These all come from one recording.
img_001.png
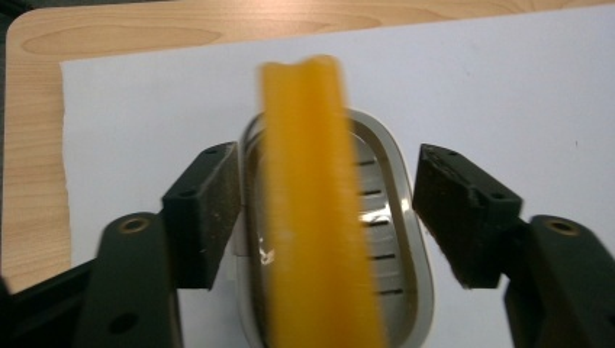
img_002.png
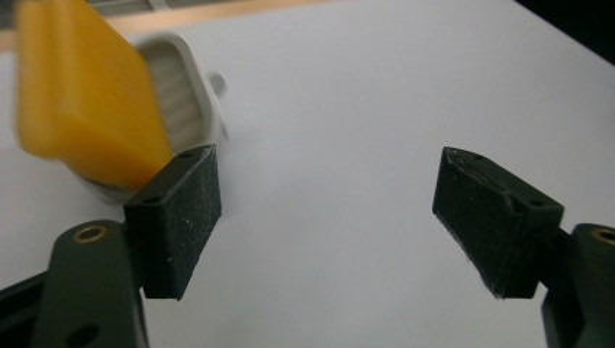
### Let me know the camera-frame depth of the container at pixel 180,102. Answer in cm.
21.8 cm

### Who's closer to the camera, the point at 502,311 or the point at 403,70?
The point at 502,311

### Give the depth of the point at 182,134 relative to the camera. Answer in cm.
20.5 cm

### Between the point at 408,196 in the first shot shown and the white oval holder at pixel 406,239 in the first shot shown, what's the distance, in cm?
2.0 cm

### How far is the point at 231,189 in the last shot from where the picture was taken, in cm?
22.7 cm

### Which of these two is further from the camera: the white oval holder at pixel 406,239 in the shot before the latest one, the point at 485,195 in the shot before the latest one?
The white oval holder at pixel 406,239 in the shot before the latest one

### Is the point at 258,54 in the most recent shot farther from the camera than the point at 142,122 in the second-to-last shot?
Yep

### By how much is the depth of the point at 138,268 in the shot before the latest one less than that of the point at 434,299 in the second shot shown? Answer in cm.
14.9 cm

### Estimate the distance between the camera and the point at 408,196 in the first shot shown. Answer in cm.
14.8 cm

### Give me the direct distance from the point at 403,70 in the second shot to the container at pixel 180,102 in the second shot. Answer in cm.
24.5 cm

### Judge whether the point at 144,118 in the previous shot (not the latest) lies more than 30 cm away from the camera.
Nope

